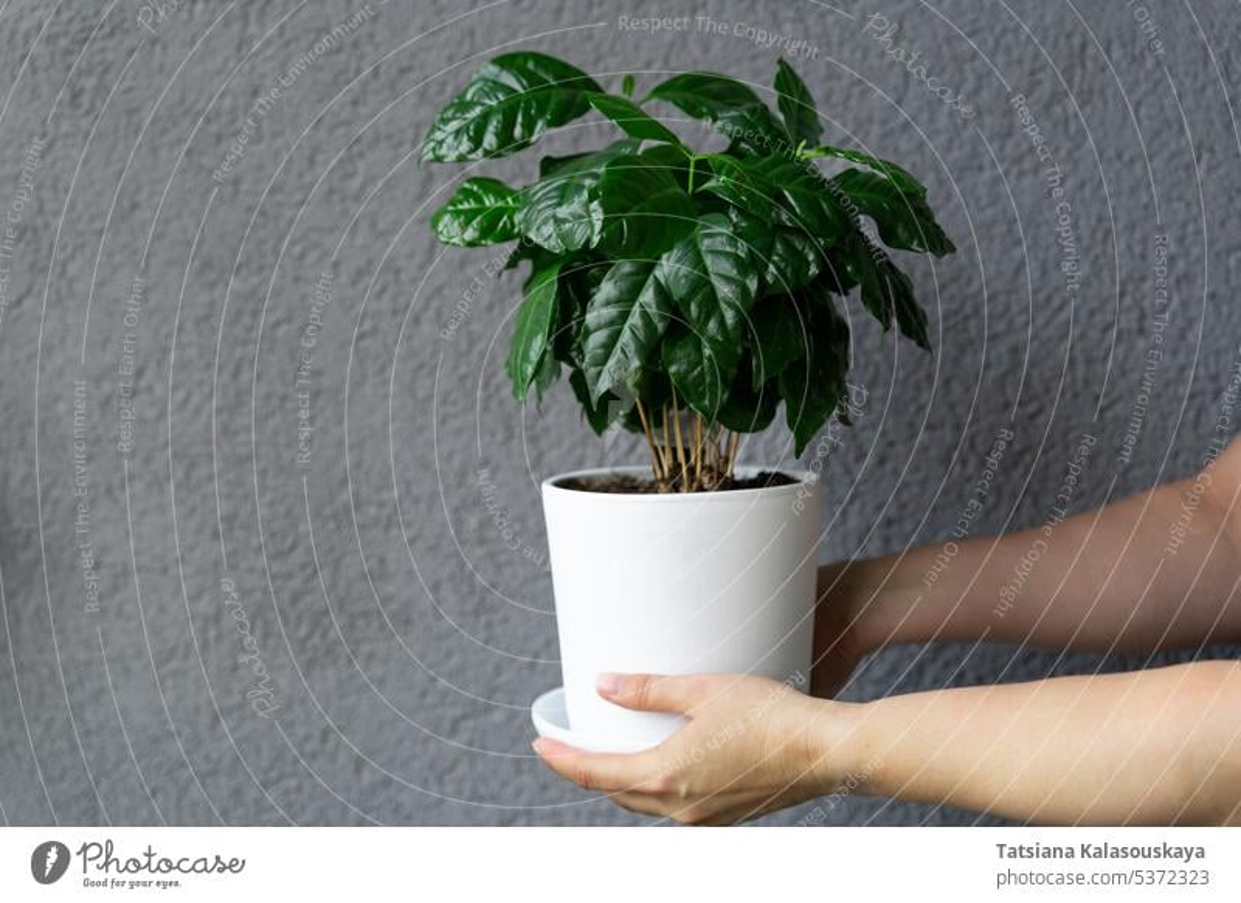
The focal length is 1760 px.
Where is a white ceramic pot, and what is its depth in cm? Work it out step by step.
Location: (677, 591)
Endpoints: (562, 635), (816, 536)
Size in pixels = sqrt((816 - 562)^2 + (635 - 536)^2) = 273 px
Real size: about 15.1 cm
Depth = focal length * real size / size in pixels = 1760 * 15.1 / 273 = 97.3 cm
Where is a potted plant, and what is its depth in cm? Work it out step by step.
Location: (683, 351)
Endpoints: (674, 76), (674, 728)
Size in pixels = 728 - 76 = 652 px
Real size: about 35.5 cm
Depth = focal length * real size / size in pixels = 1760 * 35.5 / 652 = 95.8 cm
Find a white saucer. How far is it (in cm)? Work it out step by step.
Location: (562, 731)
Endpoints: (531, 706), (649, 748)
Size in pixels = sqrt((649 - 531)^2 + (748 - 706)^2) = 125 px
Real size: about 7.5 cm
Depth = focal length * real size / size in pixels = 1760 * 7.5 / 125 = 105.6 cm
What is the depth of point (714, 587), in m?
0.96
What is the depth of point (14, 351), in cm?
122.9
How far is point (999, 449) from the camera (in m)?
1.23
